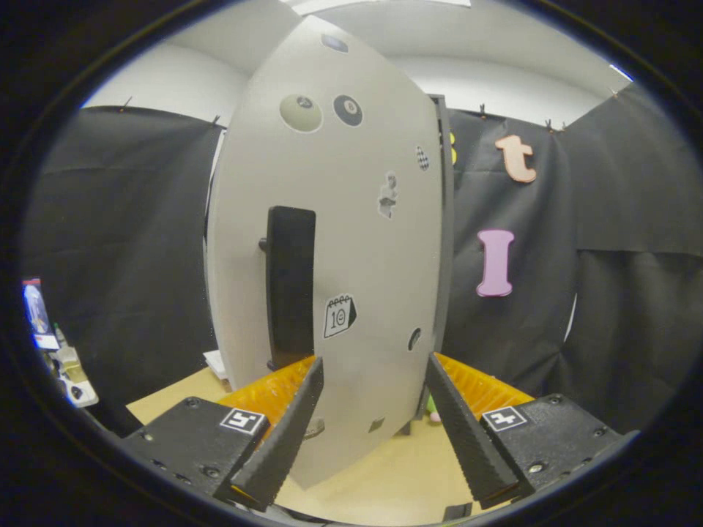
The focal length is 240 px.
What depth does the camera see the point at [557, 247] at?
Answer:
72.4 centimetres
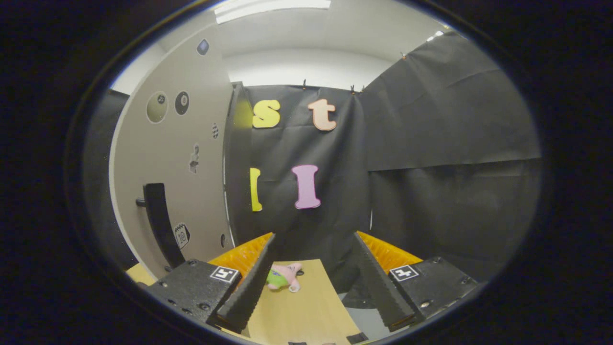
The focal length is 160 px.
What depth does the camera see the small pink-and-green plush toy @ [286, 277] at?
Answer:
55.0 centimetres
